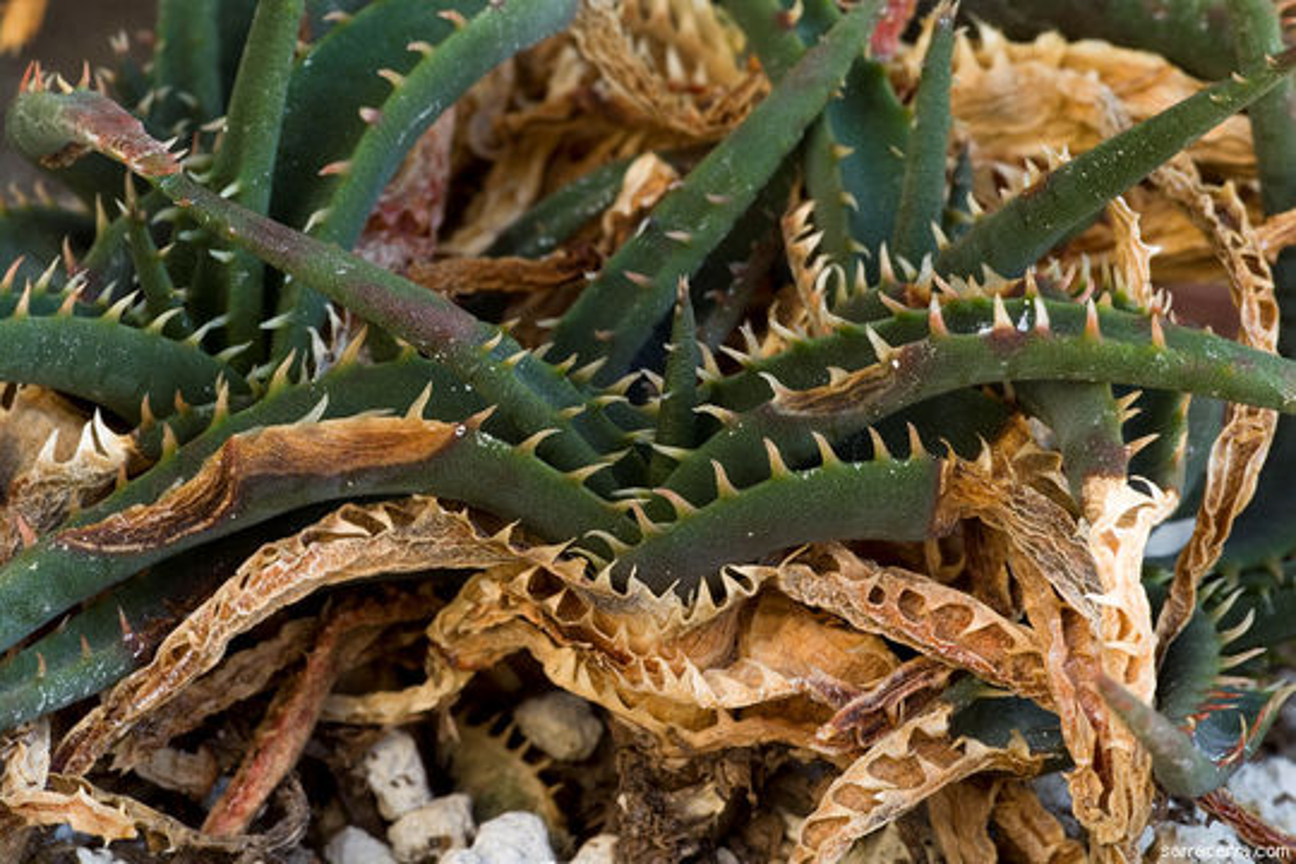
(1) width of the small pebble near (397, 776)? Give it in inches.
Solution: 0.3 inches
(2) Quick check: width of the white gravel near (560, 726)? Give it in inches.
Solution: 0.5 inches
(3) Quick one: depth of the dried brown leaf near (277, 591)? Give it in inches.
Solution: 12.2 inches
